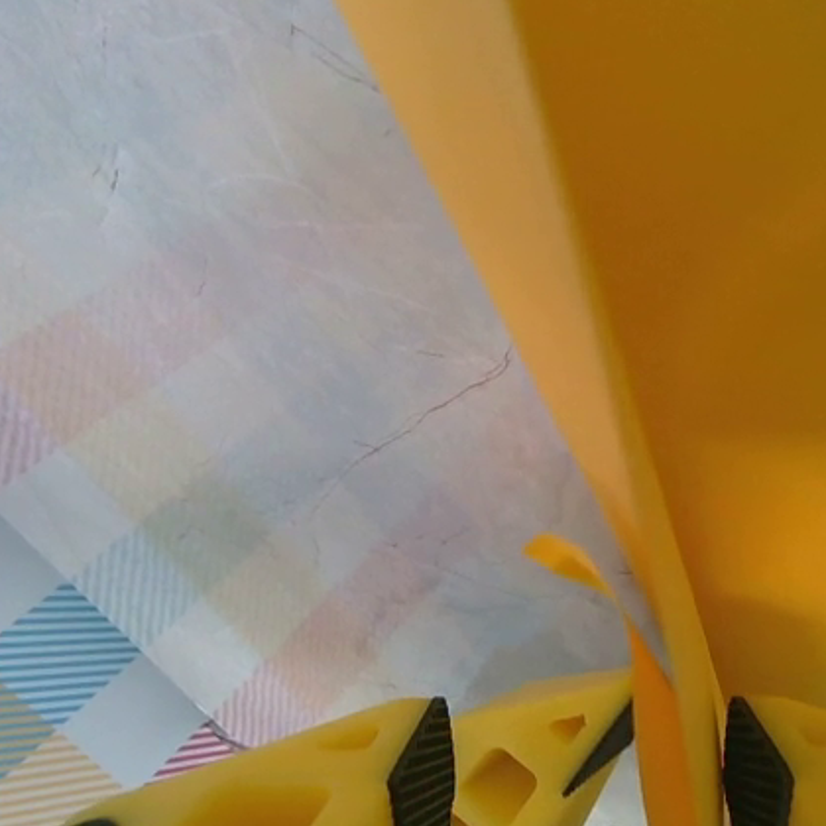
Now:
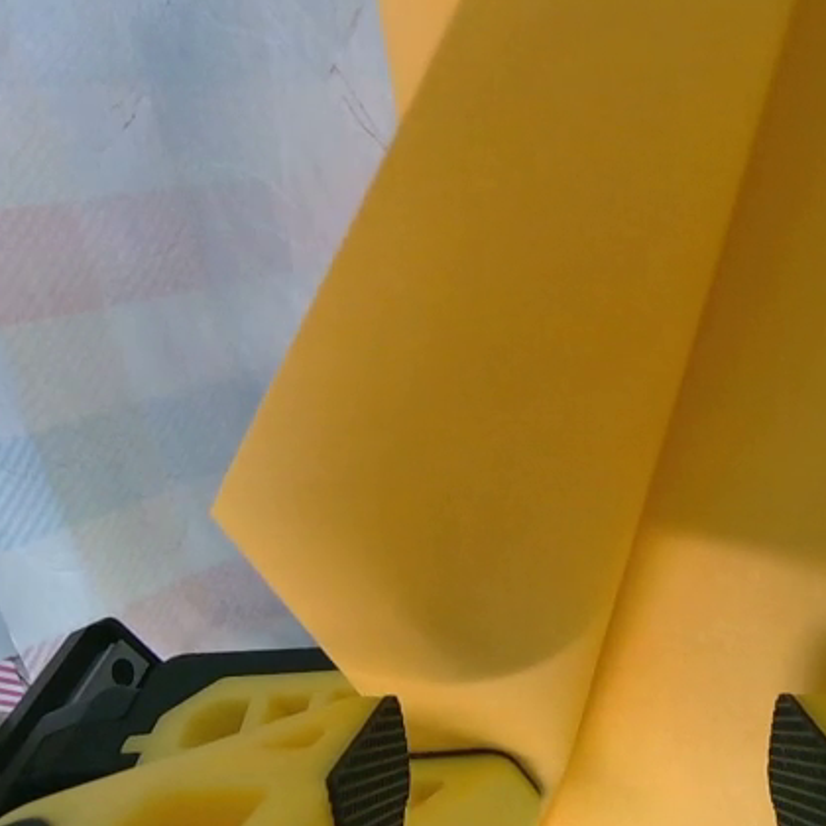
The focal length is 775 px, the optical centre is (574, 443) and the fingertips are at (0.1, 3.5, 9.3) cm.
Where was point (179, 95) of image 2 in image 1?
[153, 130]
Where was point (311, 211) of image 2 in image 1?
[321, 185]
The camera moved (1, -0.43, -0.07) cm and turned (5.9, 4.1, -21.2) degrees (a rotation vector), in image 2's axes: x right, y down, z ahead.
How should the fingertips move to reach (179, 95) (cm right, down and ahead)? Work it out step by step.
Match in image 1: (153, 130)
Lens distortion: small
With the camera's turn undone = (153, 130) rotated by (-5.9, -4.1, 21.2) degrees = (229, 71)
Parallax in x = 229 - 179 = 50 px
Pixels from centre = 229 - 574 = -345 px
Depth = (focal length * move right - pixels from centre * move ahead) / parallax = (775 * 1 - (-345) * (-0.07)) / 50 = (775 - 24.15) / 50 = 750.85 / 50 = 15.0 cm
Right of the camera = (x - centre x) * depth / focal length = (179 - 574) * 15.0 / 775 = -7.6 cm
Down from the camera = (y - centre y) * depth / focal length = (95 - 443) * 15.0 / 775 = -6.7 cm
From the fingertips = (right, down, depth) - fingertips = (-7.6, -6.7, 15.0) - (0.1, 3.5, 9.3) = (-7.7, -10.2, 5.7) cm
Is that point where the fingertips would close? no
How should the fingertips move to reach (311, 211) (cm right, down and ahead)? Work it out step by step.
Match in image 1: (321, 185)
Lens distortion: small
With the camera's turn undone = (321, 185) rotated by (-5.9, -4.1, 21.2) degrees = (365, 183)
Parallax in x = 365 - 311 = 54 px
Pixels from centre = 365 - 574 = -209 px
Depth = (focal length * move right - pixels from centre * move ahead) / parallax = (775 * 1 - (-209) * (-0.07)) / 54 = (775 - 14.63) / 54 = 760.37 / 54 = 14.1 cm
Right of the camera = (x - centre x) * depth / focal length = (311 - 574) * 14.1 / 775 = -4.8 cm
Down from the camera = (y - centre y) * depth / focal length = (211 - 443) * 14.1 / 775 = -4.2 cm
From the fingertips = (right, down, depth) - fingertips = (-4.8, -4.2, 14.1) - (0.1, 3.5, 9.3) = (-4.9, -7.7, 4.8) cm
Is that point where the fingertips would close? no
